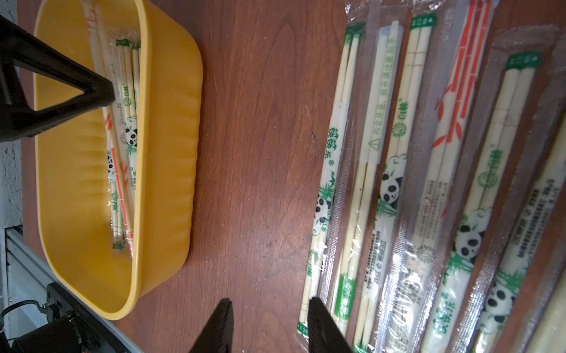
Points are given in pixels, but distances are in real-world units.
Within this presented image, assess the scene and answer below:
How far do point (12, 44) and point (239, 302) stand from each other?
0.726 feet

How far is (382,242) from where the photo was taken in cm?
14.0

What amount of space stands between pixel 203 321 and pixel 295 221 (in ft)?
0.468

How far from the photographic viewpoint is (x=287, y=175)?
167 mm

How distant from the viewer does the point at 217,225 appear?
0.200 metres

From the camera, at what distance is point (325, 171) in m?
0.153

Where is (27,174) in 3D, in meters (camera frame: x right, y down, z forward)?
(-0.449, -0.003, 0.384)

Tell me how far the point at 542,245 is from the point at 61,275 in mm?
352

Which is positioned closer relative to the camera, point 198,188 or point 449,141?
point 449,141

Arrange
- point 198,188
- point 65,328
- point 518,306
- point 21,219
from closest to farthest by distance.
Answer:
point 518,306 → point 198,188 → point 65,328 → point 21,219

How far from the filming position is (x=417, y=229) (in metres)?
0.133

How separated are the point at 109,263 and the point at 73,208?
7.3cm

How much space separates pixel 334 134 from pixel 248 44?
0.093 m

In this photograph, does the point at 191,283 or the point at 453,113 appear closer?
the point at 453,113

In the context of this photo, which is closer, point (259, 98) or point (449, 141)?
point (449, 141)

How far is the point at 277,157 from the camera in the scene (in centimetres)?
17.0

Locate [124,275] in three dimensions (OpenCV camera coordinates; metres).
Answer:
(-0.154, 0.090, 0.213)

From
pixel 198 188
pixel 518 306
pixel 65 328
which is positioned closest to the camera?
pixel 518 306

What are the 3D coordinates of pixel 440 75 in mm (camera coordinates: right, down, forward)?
(84, -51, 127)

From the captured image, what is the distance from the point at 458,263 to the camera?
12.5 centimetres

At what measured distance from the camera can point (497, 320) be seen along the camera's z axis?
0.381 feet

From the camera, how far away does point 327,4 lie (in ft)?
0.491

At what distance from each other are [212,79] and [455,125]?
173 millimetres
